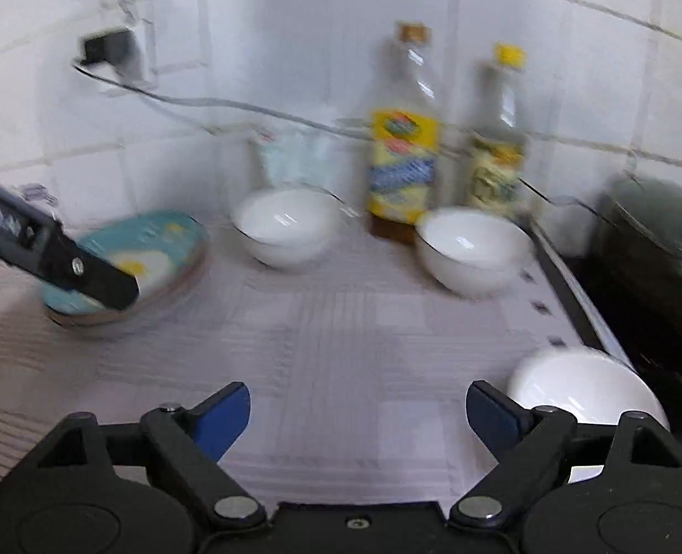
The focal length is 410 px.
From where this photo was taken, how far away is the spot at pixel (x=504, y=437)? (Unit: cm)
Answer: 10.0
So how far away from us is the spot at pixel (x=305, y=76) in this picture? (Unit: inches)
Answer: 18.7
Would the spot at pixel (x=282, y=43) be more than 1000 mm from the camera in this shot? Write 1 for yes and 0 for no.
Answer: 0
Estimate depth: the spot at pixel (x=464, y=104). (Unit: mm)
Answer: 485
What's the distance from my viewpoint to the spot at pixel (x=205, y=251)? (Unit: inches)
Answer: 16.8
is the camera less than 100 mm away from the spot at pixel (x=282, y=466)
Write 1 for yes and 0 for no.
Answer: 0
